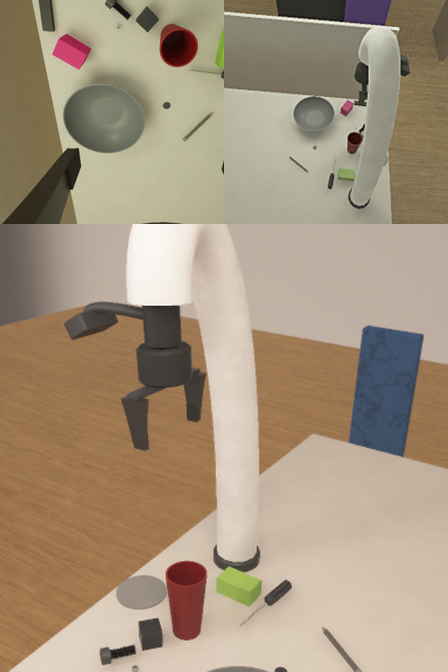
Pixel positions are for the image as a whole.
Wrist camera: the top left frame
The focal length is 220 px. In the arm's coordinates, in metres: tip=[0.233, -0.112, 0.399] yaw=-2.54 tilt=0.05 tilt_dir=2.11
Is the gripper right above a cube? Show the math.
Cube: at (147, 19)
Spot straight below the gripper: (145, 41)
Gap right in the picture: about 0.000 m
Gap up in the picture: about 0.048 m
Picture right, in the arm's axes = (cos(yaw), sin(yaw)) = (cos(-2.54), sin(-2.54)) = (-0.824, -0.566)
Picture up, in the arm's axes = (-sin(yaw), cos(yaw)) = (0.566, -0.824)
Move = gap right * picture right + gap up * picture up = 0.000 * (-0.824, -0.566) + 0.048 * (0.566, -0.824) = (0.027, -0.040) m
New position = tip + move = (0.233, -0.112) + (0.027, -0.040) = (0.260, -0.152) m
Length of the move = sqrt(0.027^2 + (-0.040)^2) = 0.048 m
Lined up (within 0.02 m)? 0.048 >= 0.02, so no
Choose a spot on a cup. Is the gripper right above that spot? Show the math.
Cup: at (177, 45)
Spot straight below the gripper: (145, 41)
Gap right in the picture: about 0.067 m
Gap up in the picture: about -0.003 m
Picture right, in the arm's axes = (cos(yaw), sin(yaw)) = (cos(-2.54), sin(-2.54)) = (-0.824, -0.566)
Picture up, in the arm's axes = (-sin(yaw), cos(yaw)) = (0.566, -0.824)
Move = gap right * picture right + gap up * picture up = 0.067 * (-0.824, -0.566) + (-0.003) * (0.566, -0.824) = (-0.057, -0.035) m
New position = tip + move = (0.233, -0.112) + (-0.057, -0.035) = (0.176, -0.147) m
Length of the move = sqrt((-0.057)^2 + (-0.035)^2) = 0.067 m
Lined up (within 0.02 m)? 0.067 >= 0.02, so no
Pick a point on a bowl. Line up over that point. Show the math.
Bowl: at (103, 118)
Spot straight below the gripper: (145, 41)
Gap right in the picture: about -0.103 m
Gap up in the picture: about -0.197 m
Picture right, in the arm's axes = (cos(yaw), sin(yaw)) = (cos(-2.54), sin(-2.54)) = (-0.824, -0.566)
Picture up, in the arm's axes = (-sin(yaw), cos(yaw)) = (0.566, -0.824)
Move = gap right * picture right + gap up * picture up = -0.103 * (-0.824, -0.566) + (-0.197) * (0.566, -0.824) = (-0.027, 0.221) m
New position = tip + move = (0.233, -0.112) + (-0.027, 0.221) = (0.206, 0.109) m
Length of the move = sqrt((-0.027)^2 + 0.221^2) = 0.223 m
Lined up already (within 0.02 m)? 0.223 >= 0.02, so no
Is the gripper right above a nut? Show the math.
Nut: at (120, 25)
Spot straight below the gripper: (145, 41)
Gap right in the picture: about -0.055 m
Gap up in the picture: about 0.032 m
Picture right, in the arm's axes = (cos(yaw), sin(yaw)) = (cos(-2.54), sin(-2.54)) = (-0.824, -0.566)
Picture up, in the arm's axes = (-sin(yaw), cos(yaw)) = (0.566, -0.824)
Move = gap right * picture right + gap up * picture up = -0.055 * (-0.824, -0.566) + 0.032 * (0.566, -0.824) = (0.063, 0.005) m
New position = tip + move = (0.233, -0.112) + (0.063, 0.005) = (0.296, -0.107) m
Length of the move = sqrt(0.063^2 + 0.005^2) = 0.063 m
Lined up (within 0.02 m)? 0.063 >= 0.02, so no
